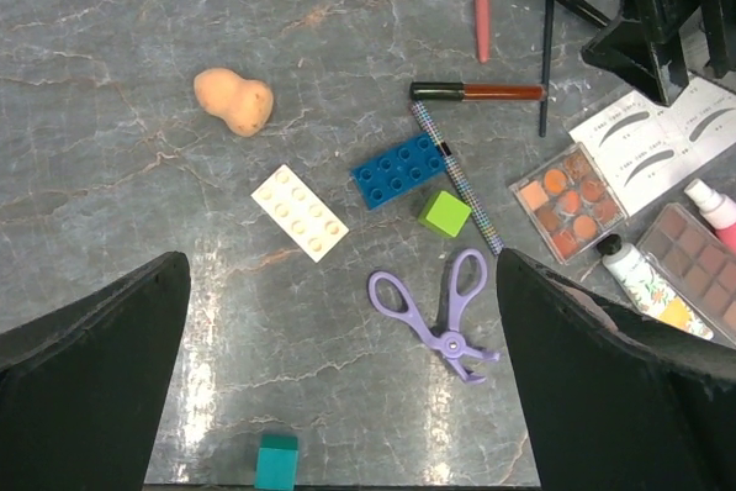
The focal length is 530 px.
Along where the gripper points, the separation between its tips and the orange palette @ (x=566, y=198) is 6.7 inches.
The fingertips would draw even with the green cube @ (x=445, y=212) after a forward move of 5.6 inches.
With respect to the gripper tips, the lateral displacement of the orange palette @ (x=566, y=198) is 6.6 inches to the right.
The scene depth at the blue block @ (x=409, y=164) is 15.1 inches.
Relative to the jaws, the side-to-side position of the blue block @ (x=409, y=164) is 1.9 inches to the right.
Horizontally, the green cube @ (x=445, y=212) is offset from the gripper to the right.
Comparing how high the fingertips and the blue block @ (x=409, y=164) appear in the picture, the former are lower.
